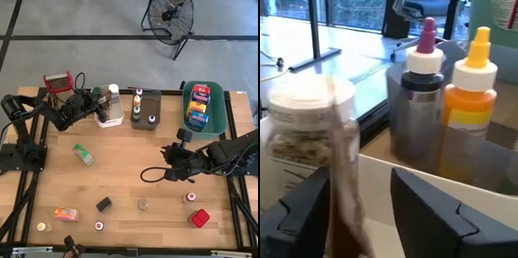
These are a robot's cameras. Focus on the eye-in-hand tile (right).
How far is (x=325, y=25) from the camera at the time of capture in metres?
3.919

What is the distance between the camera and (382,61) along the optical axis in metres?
2.906

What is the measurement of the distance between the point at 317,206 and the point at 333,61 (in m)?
2.948

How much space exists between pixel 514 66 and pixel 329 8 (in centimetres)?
389.5

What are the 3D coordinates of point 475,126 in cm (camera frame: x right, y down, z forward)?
(6.2, -0.2, 21.8)

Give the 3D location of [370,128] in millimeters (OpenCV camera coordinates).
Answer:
(-20, 0, 291)

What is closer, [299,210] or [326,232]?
[299,210]

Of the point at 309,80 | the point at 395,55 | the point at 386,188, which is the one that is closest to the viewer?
the point at 309,80

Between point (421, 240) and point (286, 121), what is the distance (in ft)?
0.260

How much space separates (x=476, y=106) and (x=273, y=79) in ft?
8.235

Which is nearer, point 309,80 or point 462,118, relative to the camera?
point 309,80

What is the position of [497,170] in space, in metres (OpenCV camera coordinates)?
(0.075, 0.029, 0.213)

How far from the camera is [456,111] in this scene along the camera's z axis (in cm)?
21.4

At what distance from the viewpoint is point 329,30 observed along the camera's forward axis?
12.392 feet

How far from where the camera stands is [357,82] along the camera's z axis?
2.438 m

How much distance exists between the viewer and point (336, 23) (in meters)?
3.820

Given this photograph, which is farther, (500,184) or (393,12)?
(393,12)

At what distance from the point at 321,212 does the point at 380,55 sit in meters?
3.076

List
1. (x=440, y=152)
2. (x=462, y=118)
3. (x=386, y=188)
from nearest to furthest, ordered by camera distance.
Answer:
(x=386, y=188) → (x=462, y=118) → (x=440, y=152)

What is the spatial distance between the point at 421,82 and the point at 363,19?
12.140 feet

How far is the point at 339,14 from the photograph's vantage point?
3.740 meters

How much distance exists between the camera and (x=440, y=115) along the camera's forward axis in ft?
0.811

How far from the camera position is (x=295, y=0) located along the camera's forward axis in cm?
384.0
